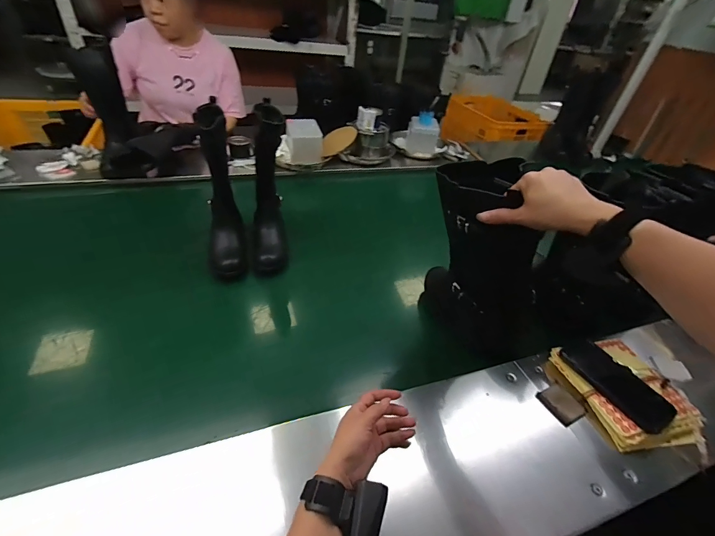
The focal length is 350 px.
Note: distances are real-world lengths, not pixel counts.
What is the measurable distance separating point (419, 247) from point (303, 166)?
2.147 ft

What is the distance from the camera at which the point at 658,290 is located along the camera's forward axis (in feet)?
1.117

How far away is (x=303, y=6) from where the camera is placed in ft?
6.530

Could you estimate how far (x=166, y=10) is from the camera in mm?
1091

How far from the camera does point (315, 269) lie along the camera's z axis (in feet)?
5.125

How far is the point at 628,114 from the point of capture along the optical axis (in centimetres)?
154.8

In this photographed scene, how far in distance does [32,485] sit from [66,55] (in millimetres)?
961

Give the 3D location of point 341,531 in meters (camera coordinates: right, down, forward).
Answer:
(-0.017, 0.288, 0.378)

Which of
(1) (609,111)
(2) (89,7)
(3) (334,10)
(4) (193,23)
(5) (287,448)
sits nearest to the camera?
(5) (287,448)

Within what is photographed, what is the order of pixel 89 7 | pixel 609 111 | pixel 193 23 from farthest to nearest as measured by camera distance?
pixel 89 7 > pixel 609 111 > pixel 193 23

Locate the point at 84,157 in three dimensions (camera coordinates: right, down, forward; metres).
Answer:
(-0.850, -0.345, 1.078)

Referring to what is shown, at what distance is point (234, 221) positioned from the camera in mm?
792

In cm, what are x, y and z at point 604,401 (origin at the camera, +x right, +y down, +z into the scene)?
(40.0, 21.7, 56.3)

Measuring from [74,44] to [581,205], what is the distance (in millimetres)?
2342

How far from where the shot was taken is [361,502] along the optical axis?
0.385 metres

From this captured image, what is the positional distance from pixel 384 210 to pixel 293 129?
0.530m

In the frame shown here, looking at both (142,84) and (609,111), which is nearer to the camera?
(142,84)

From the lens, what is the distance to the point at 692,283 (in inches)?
11.94

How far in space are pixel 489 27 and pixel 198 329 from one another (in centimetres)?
264.5

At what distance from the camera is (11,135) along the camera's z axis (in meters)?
1.474

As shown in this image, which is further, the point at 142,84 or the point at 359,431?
the point at 142,84

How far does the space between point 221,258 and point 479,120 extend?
2.007 metres

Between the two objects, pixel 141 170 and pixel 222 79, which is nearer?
pixel 141 170
